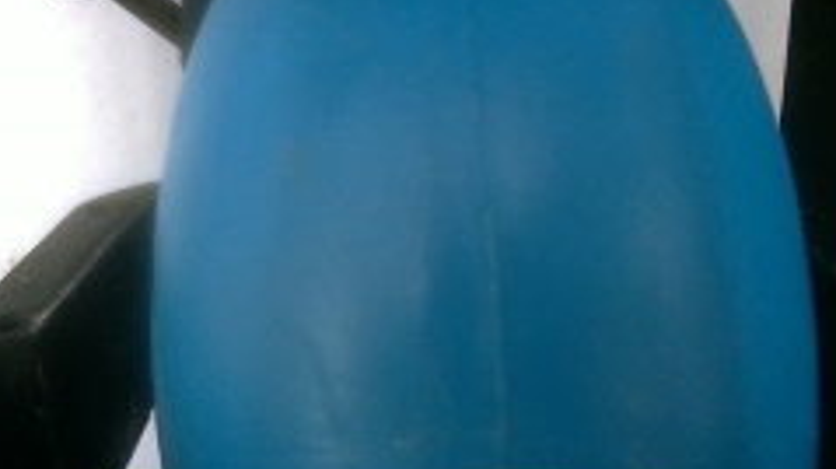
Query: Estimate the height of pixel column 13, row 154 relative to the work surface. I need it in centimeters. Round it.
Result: 0
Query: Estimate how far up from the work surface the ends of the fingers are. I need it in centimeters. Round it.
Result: 13
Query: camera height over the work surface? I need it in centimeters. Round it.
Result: 23
